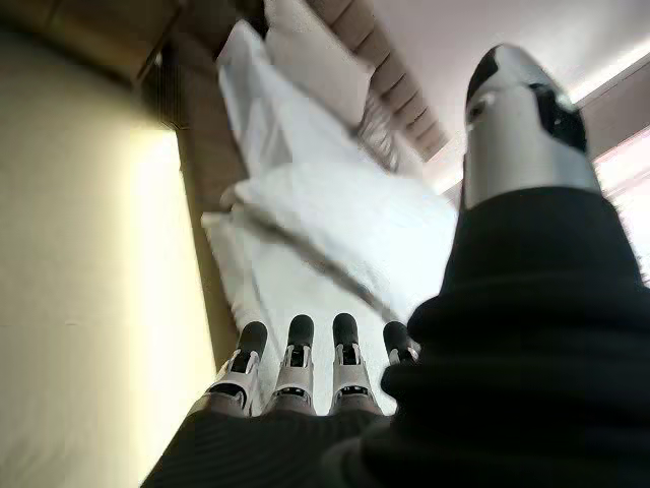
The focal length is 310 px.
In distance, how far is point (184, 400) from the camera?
608mm

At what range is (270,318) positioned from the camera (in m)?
0.55

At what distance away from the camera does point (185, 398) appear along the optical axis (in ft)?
2.00

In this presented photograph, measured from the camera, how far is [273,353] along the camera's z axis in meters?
0.52
